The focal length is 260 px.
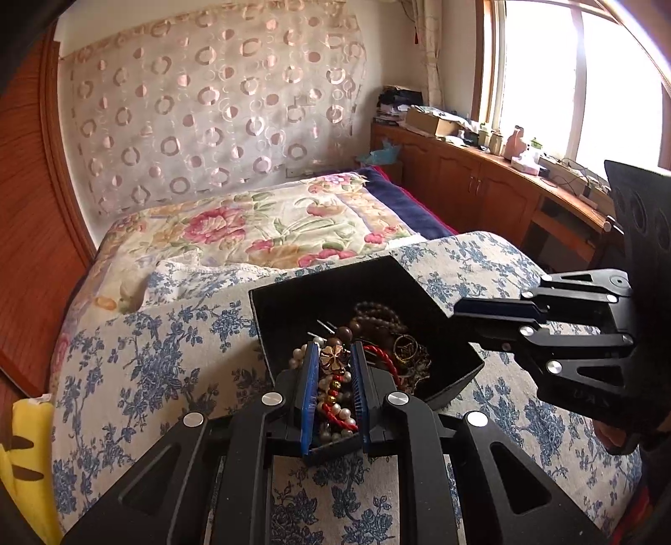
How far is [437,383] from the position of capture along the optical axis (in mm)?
178

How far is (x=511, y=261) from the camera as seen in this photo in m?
0.327

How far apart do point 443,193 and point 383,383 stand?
65.36 inches

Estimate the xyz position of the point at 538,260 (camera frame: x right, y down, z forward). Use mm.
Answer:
(1276, -158, 1244)

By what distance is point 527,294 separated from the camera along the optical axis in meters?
0.130

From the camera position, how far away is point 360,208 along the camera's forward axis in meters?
1.045

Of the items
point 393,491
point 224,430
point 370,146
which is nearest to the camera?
point 224,430

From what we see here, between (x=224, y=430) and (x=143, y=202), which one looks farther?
(x=143, y=202)

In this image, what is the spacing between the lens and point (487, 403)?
6.87 inches

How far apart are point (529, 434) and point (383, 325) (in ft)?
0.555

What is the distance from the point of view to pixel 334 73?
1.459m

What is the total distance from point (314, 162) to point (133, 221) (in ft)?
4.693

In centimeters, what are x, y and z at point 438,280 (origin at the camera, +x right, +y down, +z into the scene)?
(12.2, -0.6, 28.9)

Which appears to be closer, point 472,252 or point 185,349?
point 185,349

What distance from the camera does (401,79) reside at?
1.643m

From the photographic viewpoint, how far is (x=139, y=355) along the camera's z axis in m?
0.199

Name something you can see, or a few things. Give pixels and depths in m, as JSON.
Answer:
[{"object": "low cabinet", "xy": [482, 189], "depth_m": 1.193}, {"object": "open black box", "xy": [336, 289], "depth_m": 0.218}, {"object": "rose-patterned quilt", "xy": [260, 227], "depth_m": 0.936}, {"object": "bedspread", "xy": [147, 361], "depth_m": 0.194}]

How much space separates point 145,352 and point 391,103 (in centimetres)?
218.1
